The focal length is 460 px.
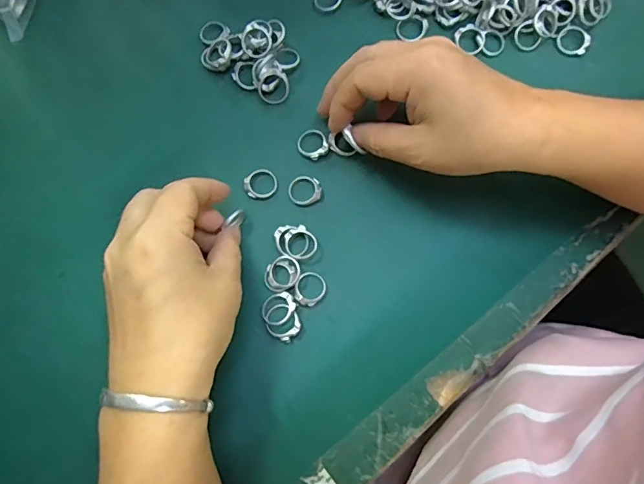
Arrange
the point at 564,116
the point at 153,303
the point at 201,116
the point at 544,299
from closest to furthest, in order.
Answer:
the point at 153,303 → the point at 564,116 → the point at 544,299 → the point at 201,116

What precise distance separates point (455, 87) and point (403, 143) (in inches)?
1.64

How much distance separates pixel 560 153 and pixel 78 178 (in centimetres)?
29.8

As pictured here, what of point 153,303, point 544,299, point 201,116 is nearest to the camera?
point 153,303

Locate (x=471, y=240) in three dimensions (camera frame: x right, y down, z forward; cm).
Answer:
(9.7, -0.1, 30.0)

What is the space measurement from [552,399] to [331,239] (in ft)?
0.511

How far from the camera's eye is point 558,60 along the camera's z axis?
1.092ft

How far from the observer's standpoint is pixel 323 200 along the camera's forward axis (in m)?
0.304

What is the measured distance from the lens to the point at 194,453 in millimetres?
214

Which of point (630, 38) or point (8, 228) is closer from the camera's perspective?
point (8, 228)

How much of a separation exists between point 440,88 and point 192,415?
0.662 ft

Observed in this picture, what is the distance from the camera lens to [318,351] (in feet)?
0.927

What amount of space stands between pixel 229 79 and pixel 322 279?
0.157 metres

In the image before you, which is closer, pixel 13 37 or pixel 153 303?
pixel 153 303

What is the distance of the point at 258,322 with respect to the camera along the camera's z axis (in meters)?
0.283

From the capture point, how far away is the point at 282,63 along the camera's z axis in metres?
0.325

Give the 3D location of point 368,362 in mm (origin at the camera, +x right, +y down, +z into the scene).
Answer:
(28, 74, 283)

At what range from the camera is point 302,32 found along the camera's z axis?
0.333 m

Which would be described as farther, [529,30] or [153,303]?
[529,30]

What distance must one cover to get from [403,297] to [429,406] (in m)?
0.066

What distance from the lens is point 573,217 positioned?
30.5 centimetres

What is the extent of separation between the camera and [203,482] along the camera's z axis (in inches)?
8.55

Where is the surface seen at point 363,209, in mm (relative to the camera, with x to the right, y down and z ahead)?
(27, -21, 303)
